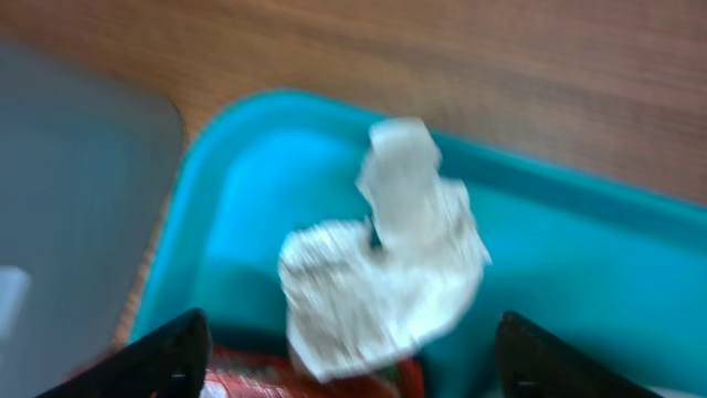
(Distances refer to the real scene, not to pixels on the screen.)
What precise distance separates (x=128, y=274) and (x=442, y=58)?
0.184 meters

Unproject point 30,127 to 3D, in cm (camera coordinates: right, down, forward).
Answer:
(-11.9, -2.6, 13.2)

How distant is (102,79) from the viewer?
17.7cm

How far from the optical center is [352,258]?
0.134m

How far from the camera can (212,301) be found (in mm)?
175

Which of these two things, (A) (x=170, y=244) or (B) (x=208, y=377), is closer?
(B) (x=208, y=377)

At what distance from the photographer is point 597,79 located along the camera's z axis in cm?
14.9

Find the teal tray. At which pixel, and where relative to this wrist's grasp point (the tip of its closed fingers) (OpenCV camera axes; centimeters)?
(255, 188), offset (-4.6, -3.9, 7.9)

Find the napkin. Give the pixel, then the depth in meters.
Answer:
(381, 265), 0.130 meters

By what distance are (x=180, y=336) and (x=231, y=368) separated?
75 millimetres

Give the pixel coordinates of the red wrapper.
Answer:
[333,386]

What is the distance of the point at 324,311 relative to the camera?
13.3 centimetres

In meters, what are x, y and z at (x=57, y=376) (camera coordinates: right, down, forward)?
(-0.135, 0.083, 0.165)

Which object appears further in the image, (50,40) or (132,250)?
(50,40)

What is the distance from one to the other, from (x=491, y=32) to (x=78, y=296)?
0.217m

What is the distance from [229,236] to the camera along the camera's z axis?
6.89 inches

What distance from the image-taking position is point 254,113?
0.159 metres

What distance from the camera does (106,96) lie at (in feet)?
0.550

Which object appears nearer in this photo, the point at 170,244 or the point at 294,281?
the point at 294,281

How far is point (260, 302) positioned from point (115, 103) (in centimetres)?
11.7
